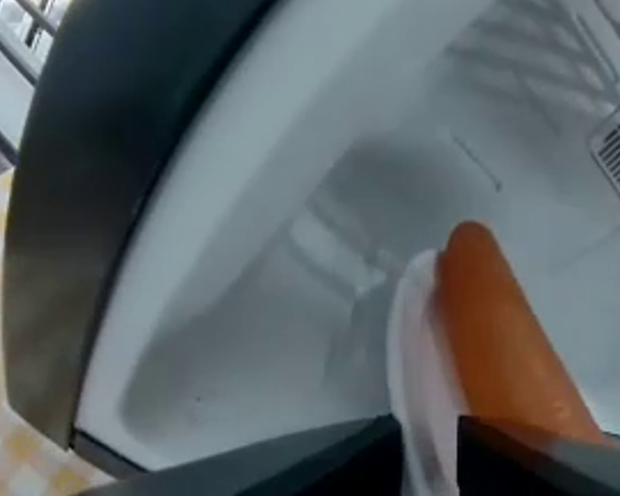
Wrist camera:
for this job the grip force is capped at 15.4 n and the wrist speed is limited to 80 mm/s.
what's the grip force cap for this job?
the grip force is capped at 15.4 n.
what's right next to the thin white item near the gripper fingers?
a long orange object with a rounded end is right next to it.
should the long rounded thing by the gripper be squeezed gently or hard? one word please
gently
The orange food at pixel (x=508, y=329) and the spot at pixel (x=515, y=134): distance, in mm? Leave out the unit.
155
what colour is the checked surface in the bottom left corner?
it's yellow and white.
